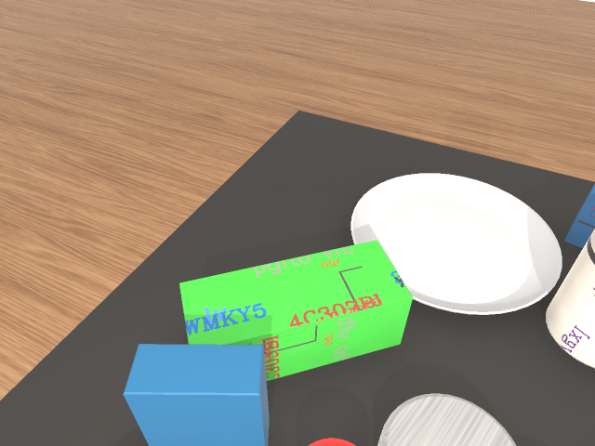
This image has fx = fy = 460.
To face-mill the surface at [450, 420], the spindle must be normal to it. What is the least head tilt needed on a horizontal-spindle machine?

90 deg

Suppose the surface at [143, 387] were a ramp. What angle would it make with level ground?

2 deg

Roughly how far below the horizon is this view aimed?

42 deg

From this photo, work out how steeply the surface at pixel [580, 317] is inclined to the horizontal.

90 deg

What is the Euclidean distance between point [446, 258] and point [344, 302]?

157 mm

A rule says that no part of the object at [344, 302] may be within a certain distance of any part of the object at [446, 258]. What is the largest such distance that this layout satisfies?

4 mm

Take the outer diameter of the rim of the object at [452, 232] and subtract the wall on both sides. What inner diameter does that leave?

190 mm

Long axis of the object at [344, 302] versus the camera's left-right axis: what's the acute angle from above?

17 deg

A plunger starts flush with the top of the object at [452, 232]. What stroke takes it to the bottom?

14 mm

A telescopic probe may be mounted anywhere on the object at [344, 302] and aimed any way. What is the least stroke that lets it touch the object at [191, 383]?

14 mm

